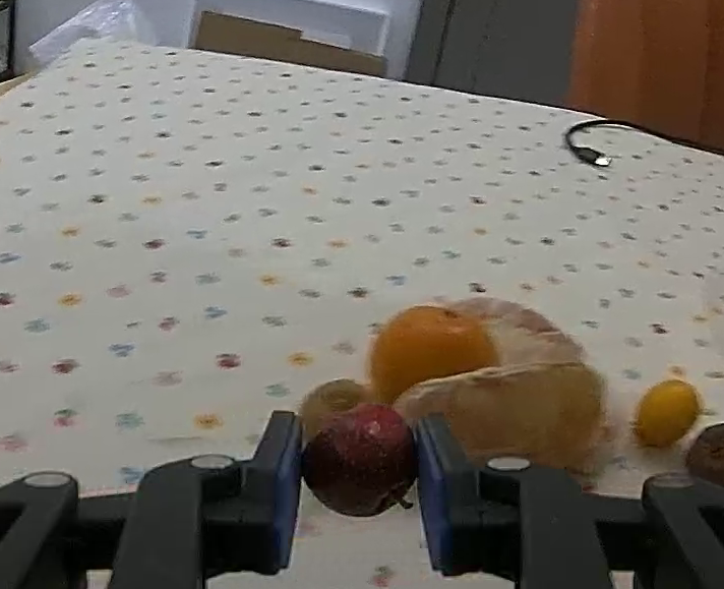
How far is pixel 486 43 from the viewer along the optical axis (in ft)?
5.603

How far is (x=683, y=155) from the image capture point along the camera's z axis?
575 millimetres

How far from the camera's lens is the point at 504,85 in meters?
1.760

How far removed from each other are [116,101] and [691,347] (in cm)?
35.8

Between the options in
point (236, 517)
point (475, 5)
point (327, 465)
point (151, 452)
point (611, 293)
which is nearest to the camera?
point (236, 517)

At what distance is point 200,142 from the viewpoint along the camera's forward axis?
1.350 feet

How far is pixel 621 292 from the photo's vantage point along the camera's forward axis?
35.8cm

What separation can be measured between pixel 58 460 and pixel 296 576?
78 millimetres

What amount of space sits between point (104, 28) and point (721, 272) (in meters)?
1.469

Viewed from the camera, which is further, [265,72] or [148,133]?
[265,72]

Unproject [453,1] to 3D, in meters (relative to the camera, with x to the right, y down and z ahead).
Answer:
(0.212, -0.679, 1.658)

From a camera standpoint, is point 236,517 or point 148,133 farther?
point 148,133

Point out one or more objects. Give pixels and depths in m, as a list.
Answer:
- red fruit [359,458]: 0.137 m

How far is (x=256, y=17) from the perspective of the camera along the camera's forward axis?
1.678 metres

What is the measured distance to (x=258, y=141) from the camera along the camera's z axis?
1.400 ft

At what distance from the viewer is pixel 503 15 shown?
167.3 centimetres

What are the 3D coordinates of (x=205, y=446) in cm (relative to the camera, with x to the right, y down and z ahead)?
(-4.8, 4.7, 22.7)

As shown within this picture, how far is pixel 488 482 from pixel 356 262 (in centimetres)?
23.3
